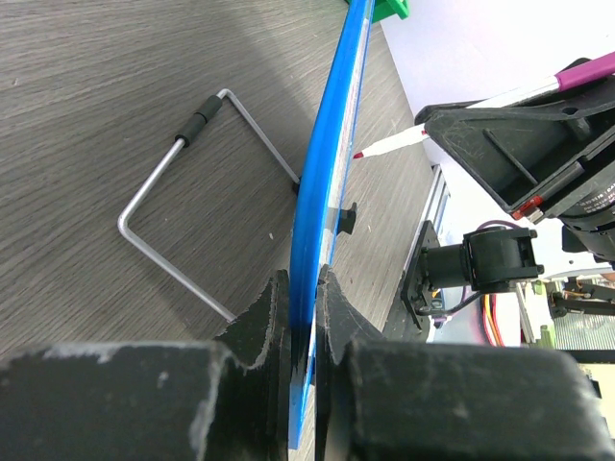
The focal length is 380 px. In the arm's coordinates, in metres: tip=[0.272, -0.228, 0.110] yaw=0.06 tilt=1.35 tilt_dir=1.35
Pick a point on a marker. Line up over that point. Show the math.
Marker: at (590, 71)
Spot straight below the gripper: (157, 303)
Gap right in the image ≈ 0.129 m
Gap up in the image ≈ 0.131 m
Image right, in the arm's axes = (cos(yaw), sin(yaw)) = (cos(0.06), sin(0.06)) = (0.998, 0.060)
Image up, in the arm's axes = (-sin(yaw), cos(yaw)) = (-0.060, 0.998)
Move = gap right · image right + gap up · image up = 0.129 · (0.998, 0.060) + 0.131 · (-0.060, 0.998) = (0.121, 0.138) m
New position = tip + move = (0.272, -0.228) + (0.121, 0.138) = (0.393, -0.090) m
Length of the move = √(0.121² + 0.138²) = 0.184 m
Lined up before moving (within 0.02 m)? 0.184 ≥ 0.02, so no
